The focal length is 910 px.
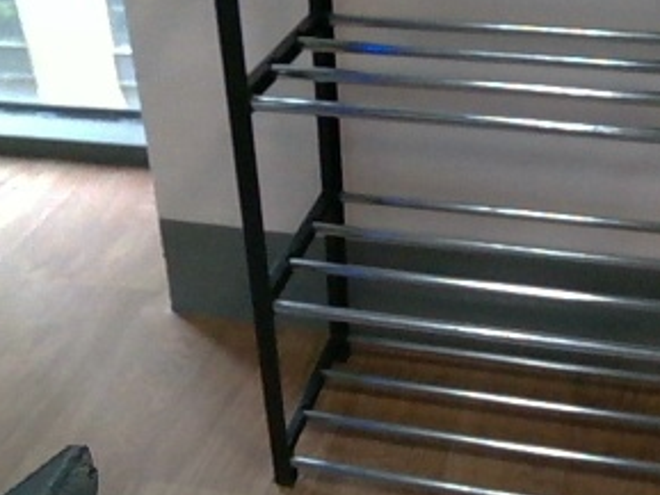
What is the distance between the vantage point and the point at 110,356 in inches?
40.94

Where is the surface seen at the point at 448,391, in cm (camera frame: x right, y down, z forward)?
(11.7, 14.1, 88.2)

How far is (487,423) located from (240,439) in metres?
0.24

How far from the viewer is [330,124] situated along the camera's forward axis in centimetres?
81.8

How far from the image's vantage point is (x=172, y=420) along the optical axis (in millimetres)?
934

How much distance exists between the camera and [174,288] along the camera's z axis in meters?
1.04

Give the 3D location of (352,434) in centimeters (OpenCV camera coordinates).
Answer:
(2.2, 17.7, 85.5)

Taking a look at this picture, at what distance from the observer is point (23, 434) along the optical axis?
0.94 meters

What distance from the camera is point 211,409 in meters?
0.95

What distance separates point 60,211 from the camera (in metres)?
1.31

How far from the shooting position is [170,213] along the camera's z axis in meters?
0.97

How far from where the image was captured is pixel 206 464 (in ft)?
2.88

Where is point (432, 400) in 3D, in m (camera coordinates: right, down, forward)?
(0.101, 0.151, 0.888)
